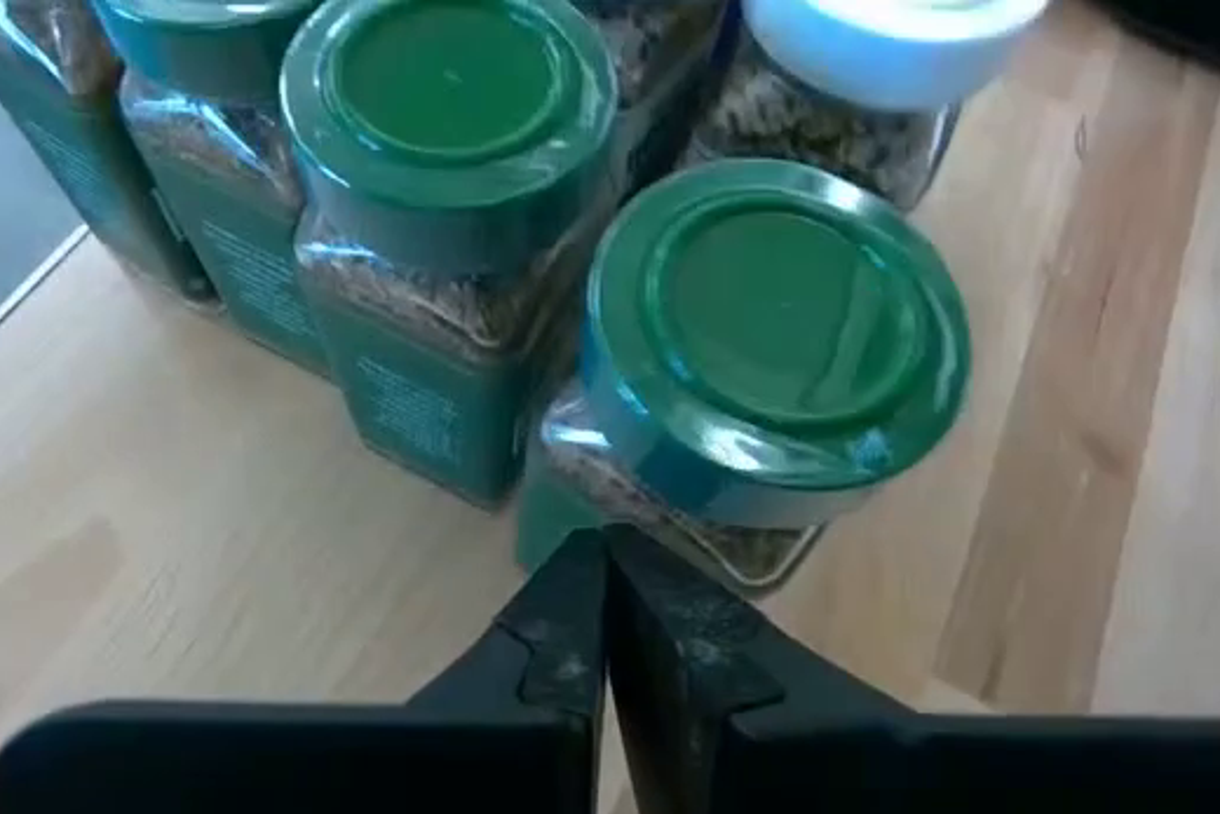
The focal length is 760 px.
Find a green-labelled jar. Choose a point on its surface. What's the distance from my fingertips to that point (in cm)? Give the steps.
Where the fingertips would meet: pixel (593, 562), depth: about 11.0 cm
Green-labelled jar: pixel (766, 390), depth: about 8.5 cm
Forward = object depth - fingertip depth = 8.5 - 11.0 = -2.5 cm
Right of the fingertips: about 1.7 cm
Down from the fingertips: about -2.3 cm
Distance = sqrt(forward^2 + right^2 + down^2) = sqrt((-2.5)^2 + 1.7^2 + (-2.3)^2) = 3.8 cm
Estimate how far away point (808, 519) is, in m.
0.09
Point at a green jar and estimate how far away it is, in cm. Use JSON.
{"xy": [36, 48], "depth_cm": 13.1}
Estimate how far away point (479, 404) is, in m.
0.13
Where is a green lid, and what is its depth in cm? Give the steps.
Location: (449, 95)
Opposite edges: (294, 134), (608, 134)
Apparent size = 608 - 294 = 314 px
Physical size: about 3.9 cm
Distance = focal length * physical size / apparent size = 760 * 3.9 / 314 = 9.4 cm
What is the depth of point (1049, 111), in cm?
31.8
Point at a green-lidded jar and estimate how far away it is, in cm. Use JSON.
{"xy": [202, 48], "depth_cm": 10.8}
